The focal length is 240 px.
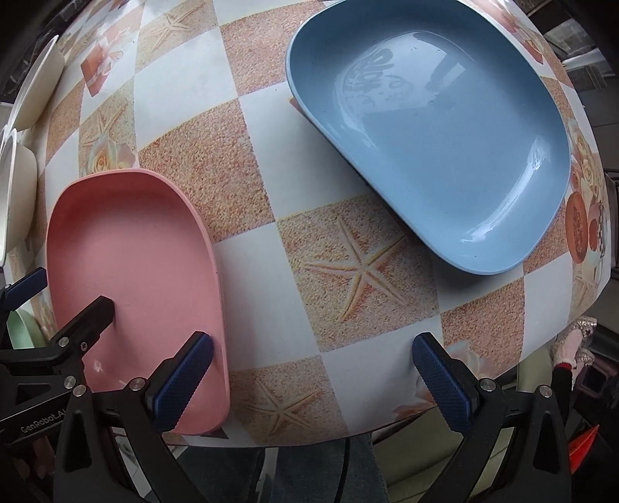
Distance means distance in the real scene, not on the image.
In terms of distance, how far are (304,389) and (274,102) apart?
0.153 m

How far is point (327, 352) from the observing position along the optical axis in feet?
0.385

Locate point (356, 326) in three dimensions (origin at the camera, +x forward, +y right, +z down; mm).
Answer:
(115, 23, 32)

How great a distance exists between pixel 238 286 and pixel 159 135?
0.098 meters

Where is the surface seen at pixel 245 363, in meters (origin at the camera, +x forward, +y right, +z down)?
(0.119, -0.036, 0.055)

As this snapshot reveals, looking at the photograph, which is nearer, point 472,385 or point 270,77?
point 472,385

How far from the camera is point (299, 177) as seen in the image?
103 millimetres

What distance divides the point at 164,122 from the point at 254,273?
103mm

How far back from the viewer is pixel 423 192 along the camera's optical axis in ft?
0.324

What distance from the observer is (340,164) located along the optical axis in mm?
102

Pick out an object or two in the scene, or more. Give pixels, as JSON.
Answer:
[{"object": "blue plate", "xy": [437, 135]}]

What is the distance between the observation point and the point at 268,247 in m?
0.109

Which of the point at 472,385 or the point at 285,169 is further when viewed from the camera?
the point at 285,169

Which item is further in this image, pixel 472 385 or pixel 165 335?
pixel 165 335

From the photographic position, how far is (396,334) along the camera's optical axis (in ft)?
0.378

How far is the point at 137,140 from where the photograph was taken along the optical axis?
101 mm

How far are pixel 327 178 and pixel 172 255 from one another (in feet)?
0.307

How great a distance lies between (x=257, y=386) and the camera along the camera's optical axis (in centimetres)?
12.2
